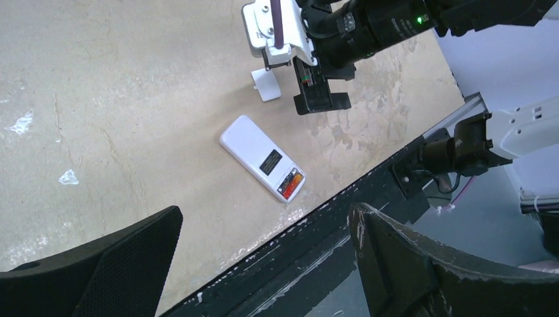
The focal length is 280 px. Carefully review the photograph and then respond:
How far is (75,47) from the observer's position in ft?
1.064

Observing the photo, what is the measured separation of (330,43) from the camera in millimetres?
287

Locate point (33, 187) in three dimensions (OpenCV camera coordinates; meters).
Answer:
(-0.255, 0.027, 0.285)

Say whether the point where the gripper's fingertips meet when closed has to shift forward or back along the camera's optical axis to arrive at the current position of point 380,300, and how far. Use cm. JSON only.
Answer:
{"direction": "back", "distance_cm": 4.1}

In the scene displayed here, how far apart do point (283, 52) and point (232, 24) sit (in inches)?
9.21

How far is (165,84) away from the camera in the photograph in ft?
1.193

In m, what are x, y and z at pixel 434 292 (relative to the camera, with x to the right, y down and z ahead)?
(0.038, 0.033, 0.070)

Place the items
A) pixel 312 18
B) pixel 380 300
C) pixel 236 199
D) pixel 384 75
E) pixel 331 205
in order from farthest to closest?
pixel 384 75, pixel 331 205, pixel 236 199, pixel 312 18, pixel 380 300

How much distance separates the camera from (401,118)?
0.561m

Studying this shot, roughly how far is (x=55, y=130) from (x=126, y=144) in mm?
69

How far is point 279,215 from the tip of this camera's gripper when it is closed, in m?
0.260

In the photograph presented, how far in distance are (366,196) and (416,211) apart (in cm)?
11.9

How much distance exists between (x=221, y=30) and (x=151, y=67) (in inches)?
4.68

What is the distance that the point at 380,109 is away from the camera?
0.538 metres

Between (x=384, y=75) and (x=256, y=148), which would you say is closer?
(x=256, y=148)

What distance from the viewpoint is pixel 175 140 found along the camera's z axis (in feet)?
1.170

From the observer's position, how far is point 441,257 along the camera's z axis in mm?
77

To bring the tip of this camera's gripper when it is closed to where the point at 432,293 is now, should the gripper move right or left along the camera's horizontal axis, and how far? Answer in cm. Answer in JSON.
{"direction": "right", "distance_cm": 4.6}

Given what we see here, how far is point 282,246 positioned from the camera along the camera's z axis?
394mm

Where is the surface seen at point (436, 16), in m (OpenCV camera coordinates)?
(0.129, -0.122, 0.237)

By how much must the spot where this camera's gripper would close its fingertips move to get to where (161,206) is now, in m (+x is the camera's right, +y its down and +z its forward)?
(-0.138, 0.030, 0.187)

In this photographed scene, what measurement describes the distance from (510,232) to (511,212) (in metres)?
0.050

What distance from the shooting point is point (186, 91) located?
0.374 metres

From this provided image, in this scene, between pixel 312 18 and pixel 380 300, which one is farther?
pixel 312 18

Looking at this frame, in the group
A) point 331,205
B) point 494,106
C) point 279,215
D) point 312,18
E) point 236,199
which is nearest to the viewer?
point 312,18

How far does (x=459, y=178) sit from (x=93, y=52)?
61.8 cm

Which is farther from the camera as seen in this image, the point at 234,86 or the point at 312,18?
the point at 234,86
